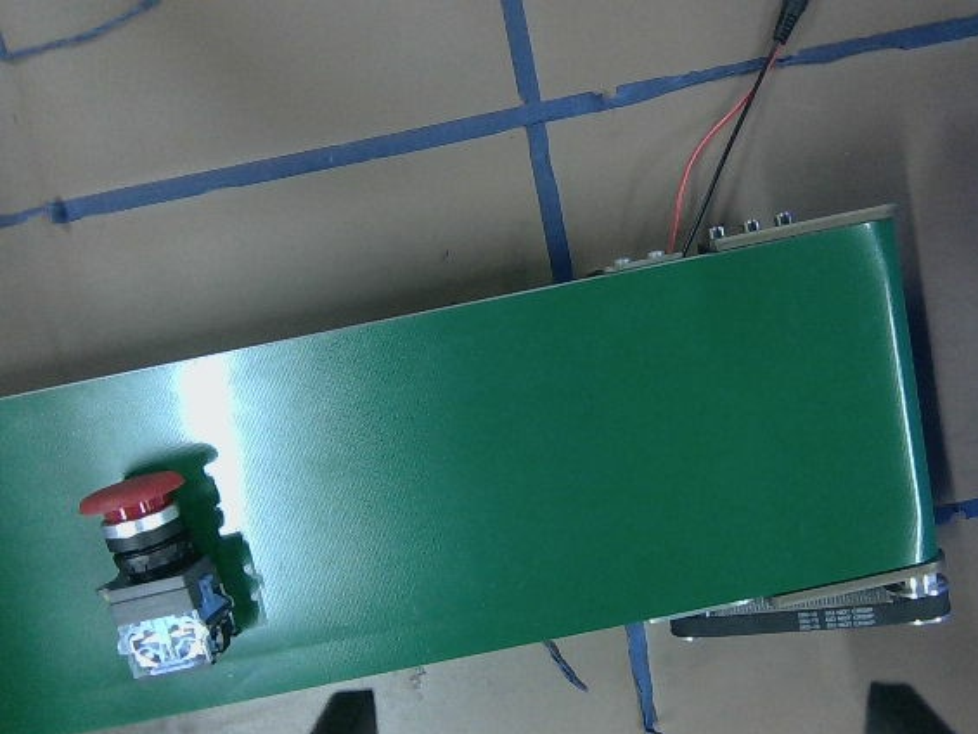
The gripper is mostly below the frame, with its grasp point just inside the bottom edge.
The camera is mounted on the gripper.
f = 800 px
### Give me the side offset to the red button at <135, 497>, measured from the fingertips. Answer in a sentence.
The side-to-side move that centers the gripper on the red button at <135, 497> is 18.1 cm to the left.

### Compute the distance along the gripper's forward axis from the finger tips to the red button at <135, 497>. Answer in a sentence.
For the fingertips to be even with the red button at <135, 497>, the arm must advance 16.2 cm.

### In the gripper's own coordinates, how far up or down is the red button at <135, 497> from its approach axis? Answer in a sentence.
The end-effector-frame vertical offset from the gripper line to the red button at <135, 497> comes out to 1.1 cm up.

